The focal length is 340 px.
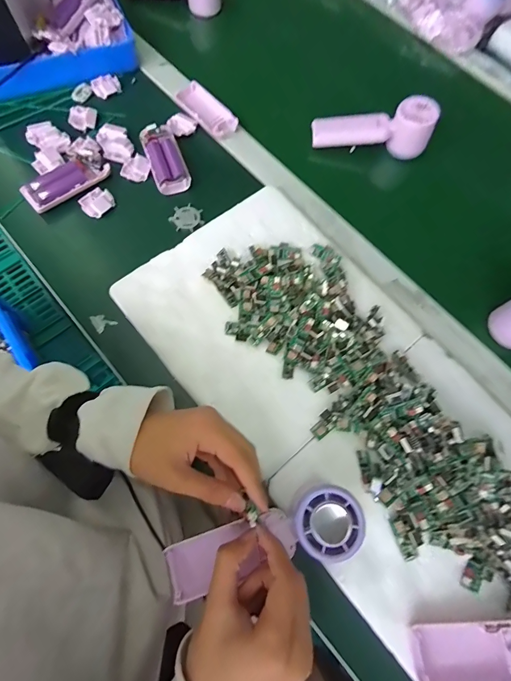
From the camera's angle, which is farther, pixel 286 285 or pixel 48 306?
pixel 48 306

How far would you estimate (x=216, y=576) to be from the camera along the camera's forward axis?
10.25 inches

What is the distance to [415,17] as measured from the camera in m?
0.595

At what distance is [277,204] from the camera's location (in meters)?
0.448

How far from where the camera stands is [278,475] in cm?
33.8

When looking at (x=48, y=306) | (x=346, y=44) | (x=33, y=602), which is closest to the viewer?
(x=33, y=602)

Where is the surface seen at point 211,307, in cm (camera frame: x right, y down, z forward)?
(-5.0, -3.7, 38.5)

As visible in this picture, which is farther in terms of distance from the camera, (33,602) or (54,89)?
(54,89)

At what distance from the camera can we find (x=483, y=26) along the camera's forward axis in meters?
0.590

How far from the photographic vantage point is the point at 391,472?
32.3 centimetres

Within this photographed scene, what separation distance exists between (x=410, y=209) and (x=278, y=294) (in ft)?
1.138

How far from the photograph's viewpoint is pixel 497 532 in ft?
1.023

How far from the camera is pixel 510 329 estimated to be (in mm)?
388

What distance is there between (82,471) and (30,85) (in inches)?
20.56

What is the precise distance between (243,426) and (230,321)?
113mm

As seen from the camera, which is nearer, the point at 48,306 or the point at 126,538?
the point at 126,538

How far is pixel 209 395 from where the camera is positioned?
35.3 centimetres

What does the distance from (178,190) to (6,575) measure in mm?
417

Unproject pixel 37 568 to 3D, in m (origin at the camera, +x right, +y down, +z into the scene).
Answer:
(-0.148, 0.155, 0.232)

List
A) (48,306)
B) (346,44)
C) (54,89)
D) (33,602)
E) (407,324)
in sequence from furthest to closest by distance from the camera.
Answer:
(48,306)
(346,44)
(54,89)
(407,324)
(33,602)

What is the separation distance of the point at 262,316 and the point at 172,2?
0.612 metres

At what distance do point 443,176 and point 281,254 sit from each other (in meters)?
0.582

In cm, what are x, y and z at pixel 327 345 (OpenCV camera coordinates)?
(7.4, 0.5, 35.5)
